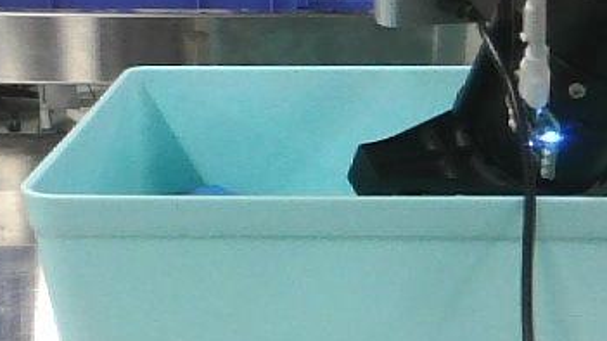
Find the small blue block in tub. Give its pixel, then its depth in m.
(204, 187), 0.514 m
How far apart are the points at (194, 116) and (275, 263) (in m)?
0.238
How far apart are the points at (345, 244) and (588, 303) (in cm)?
8.7
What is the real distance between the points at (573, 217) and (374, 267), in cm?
6.5
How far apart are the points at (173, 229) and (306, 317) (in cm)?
5.6
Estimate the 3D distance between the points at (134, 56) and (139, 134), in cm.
24.6
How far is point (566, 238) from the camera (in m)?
0.277
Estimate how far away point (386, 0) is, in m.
0.365
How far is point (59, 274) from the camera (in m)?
0.290
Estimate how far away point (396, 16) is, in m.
0.368
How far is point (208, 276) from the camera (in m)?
0.290
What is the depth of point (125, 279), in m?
0.290
